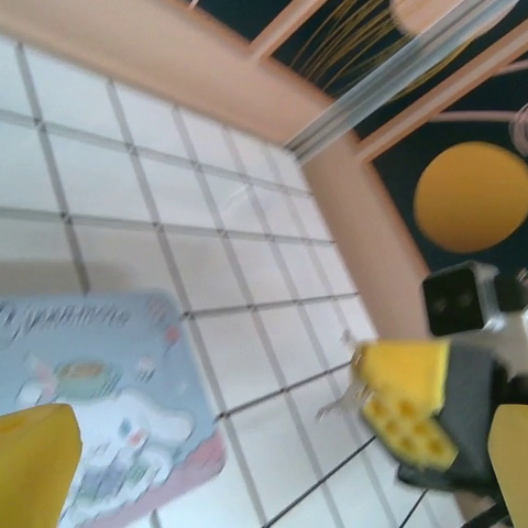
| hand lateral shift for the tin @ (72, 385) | 11.2 cm to the left. |
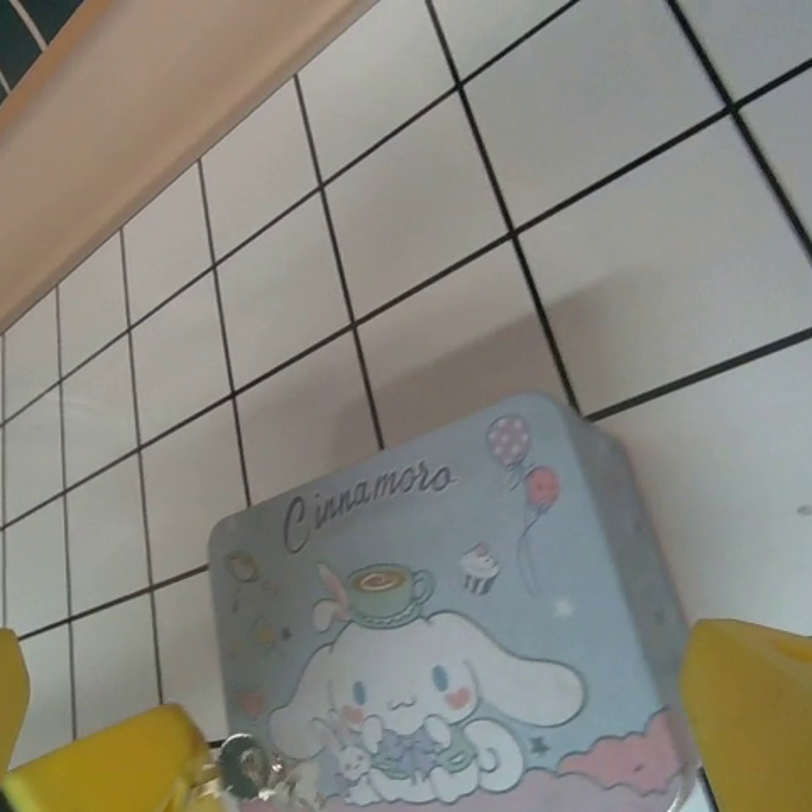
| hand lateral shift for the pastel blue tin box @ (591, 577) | 7.3 cm to the right. |
